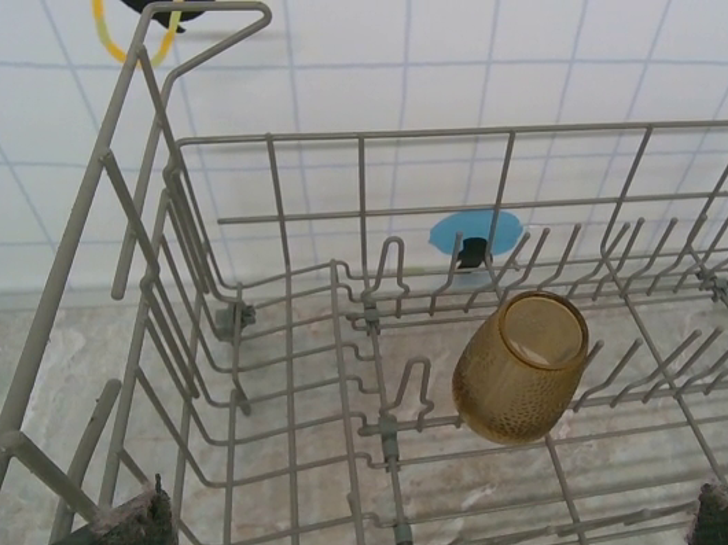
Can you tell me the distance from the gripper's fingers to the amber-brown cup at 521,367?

18.8 cm

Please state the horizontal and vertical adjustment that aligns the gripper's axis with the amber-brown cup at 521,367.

right by 4.6 cm, down by 7.1 cm

